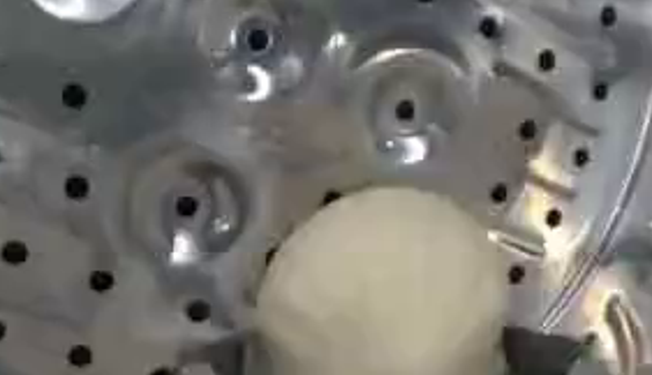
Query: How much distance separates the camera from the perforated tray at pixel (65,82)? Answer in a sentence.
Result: The camera is 20.2 cm from the perforated tray at pixel (65,82).
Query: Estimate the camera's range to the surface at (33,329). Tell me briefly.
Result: About 21.5 cm.
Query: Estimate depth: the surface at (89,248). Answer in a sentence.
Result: The depth is 21.4 cm.
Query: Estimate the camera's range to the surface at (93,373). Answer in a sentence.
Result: The depth is 22.3 cm.
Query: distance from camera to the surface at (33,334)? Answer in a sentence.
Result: The camera is 21.5 cm from the surface at (33,334).
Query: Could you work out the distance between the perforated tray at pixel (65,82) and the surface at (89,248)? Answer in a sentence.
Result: It's about 4.7 cm.
